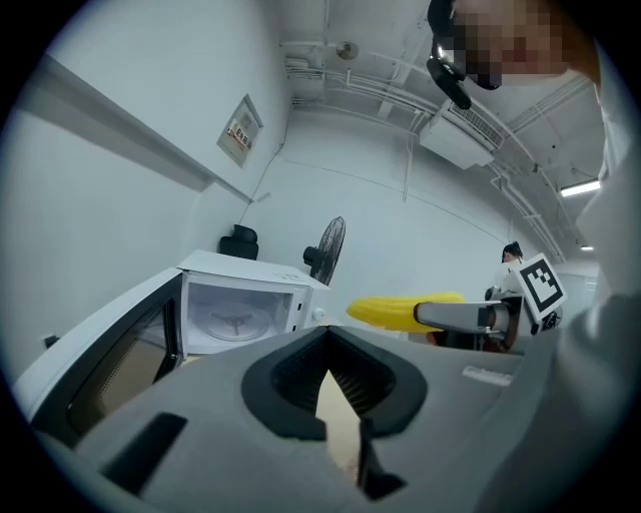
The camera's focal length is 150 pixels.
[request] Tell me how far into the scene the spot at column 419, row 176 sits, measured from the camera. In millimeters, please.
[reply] 1746 mm
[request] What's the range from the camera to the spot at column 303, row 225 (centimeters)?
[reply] 174.1 cm
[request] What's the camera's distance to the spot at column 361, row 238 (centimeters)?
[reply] 175.6 cm
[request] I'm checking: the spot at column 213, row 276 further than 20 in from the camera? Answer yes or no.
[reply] no
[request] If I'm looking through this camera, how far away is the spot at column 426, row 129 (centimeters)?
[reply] 139.7 cm
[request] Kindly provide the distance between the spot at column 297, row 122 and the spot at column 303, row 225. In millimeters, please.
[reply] 1518 mm
